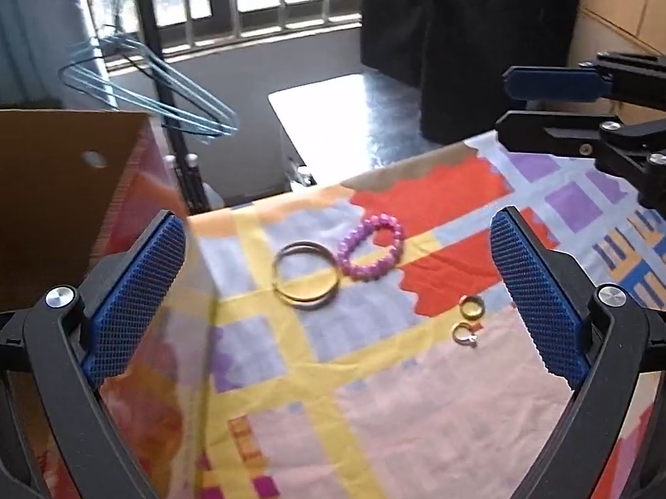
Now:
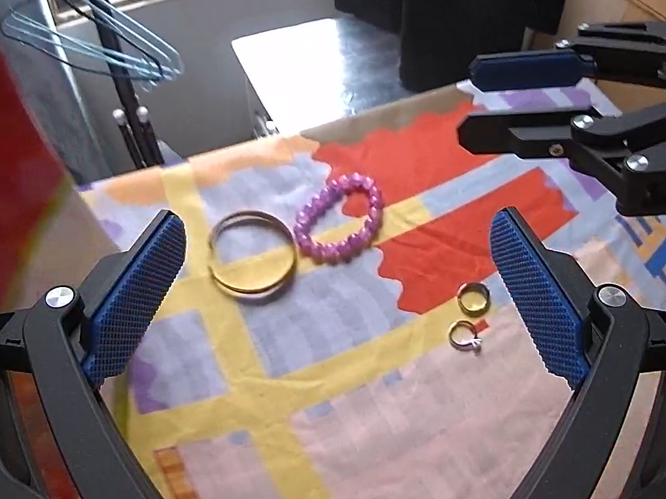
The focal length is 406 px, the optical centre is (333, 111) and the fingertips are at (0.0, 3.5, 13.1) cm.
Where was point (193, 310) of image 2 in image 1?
[261, 315]
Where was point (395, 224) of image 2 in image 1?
[413, 252]
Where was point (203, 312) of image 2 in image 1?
[268, 316]
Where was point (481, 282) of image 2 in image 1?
[477, 295]
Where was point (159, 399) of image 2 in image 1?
[234, 382]
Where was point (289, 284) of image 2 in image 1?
[333, 295]
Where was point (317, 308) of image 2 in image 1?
[354, 312]
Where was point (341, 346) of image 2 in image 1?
[372, 339]
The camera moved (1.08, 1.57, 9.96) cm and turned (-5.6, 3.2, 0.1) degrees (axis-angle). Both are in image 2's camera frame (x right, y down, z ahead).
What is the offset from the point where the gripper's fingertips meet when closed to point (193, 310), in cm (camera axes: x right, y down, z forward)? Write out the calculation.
Match in image 1: (261, 315)
Lens distortion: too large to triangulate
Depth ≈ 23.3 cm
Right of the camera ≈ -9.2 cm
Down from the camera ≈ 13.2 cm
Offset = (right, down, depth) - fingertips = (-9.2, 13.2, 23.3) - (0.0, 3.5, 13.1) = (-9.2, 9.7, 10.2) cm
If I closed now, would that point be between the fingertips? no
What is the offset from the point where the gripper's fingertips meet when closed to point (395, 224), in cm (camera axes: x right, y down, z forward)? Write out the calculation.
Match in image 1: (413, 252)
Lens distortion: too large to triangulate
Depth ≈ 29.3 cm
Right of the camera ≈ 4.7 cm
Down from the camera ≈ 8.5 cm
Offset = (right, down, depth) - fingertips = (4.7, 8.5, 29.3) - (0.0, 3.5, 13.1) = (4.7, 5.0, 16.2) cm
If I closed now, would that point be between the fingertips? no
